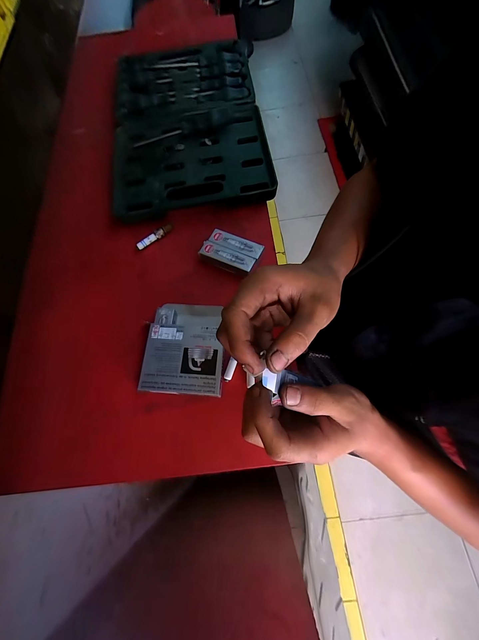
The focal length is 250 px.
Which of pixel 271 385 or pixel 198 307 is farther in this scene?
pixel 198 307

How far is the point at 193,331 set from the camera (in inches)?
13.30

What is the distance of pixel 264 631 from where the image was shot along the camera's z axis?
0.350 metres

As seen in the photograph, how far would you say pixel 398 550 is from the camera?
1.192 metres

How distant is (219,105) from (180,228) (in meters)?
0.261

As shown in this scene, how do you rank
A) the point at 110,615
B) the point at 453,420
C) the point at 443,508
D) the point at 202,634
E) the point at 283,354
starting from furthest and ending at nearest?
the point at 110,615 → the point at 202,634 → the point at 443,508 → the point at 453,420 → the point at 283,354

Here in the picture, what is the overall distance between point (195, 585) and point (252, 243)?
0.637 m

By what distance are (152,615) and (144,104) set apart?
0.903 metres

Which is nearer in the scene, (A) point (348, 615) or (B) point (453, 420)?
(B) point (453, 420)

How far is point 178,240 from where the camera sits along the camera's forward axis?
0.418 meters

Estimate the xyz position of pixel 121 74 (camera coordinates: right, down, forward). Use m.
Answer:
(-0.239, -0.494, 0.511)

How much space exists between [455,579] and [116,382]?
1.731 m

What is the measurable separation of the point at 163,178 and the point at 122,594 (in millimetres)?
766

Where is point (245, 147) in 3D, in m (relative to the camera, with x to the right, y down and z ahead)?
(0.011, -0.304, 0.448)

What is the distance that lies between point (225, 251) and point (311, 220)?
1662 mm

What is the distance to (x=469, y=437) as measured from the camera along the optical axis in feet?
0.746

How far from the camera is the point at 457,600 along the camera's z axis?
109.6cm

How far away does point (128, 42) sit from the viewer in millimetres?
608

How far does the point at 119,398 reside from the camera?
1.110 feet

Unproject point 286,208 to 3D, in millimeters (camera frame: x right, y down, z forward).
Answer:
(405, -953, 2156)

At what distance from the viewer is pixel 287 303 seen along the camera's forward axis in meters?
0.213

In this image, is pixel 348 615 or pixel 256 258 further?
pixel 348 615

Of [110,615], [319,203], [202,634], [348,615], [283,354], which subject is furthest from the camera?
[319,203]
